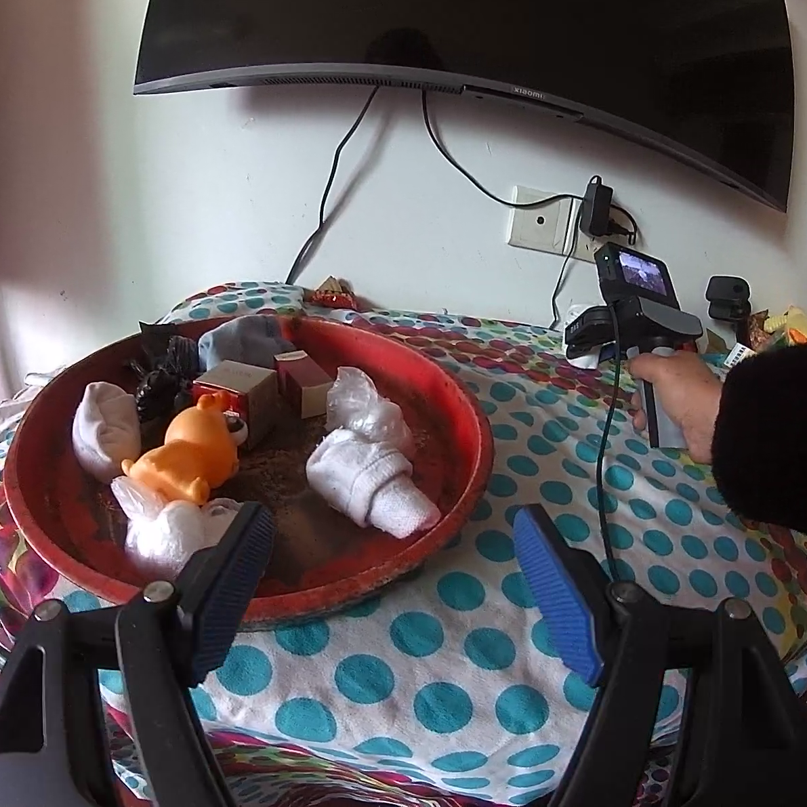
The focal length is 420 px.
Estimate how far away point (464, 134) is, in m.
0.476
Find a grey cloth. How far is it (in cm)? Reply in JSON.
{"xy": [254, 340], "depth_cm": 35.0}
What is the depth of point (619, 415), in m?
0.387
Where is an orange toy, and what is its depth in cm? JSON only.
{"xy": [197, 459], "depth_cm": 19.9}
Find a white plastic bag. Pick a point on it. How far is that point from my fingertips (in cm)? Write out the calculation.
Where the fingertips would meet: pixel (391, 502), depth ≈ 13.1 cm
White plastic bag: pixel (359, 407), depth ≈ 28.1 cm
Forward = object depth - fingertip depth = 28.1 - 13.1 = 15.0 cm
Right of the fingertips ≈ -2.2 cm
Down from the fingertips ≈ -2.6 cm
Straight-line distance = sqrt(forward^2 + right^2 + down^2) = sqrt(15.0^2 + (-2.2)^2 + (-2.6)^2) = 15.4 cm
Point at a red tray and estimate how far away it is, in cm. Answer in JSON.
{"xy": [325, 564], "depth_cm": 20.2}
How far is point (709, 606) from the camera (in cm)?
17.7
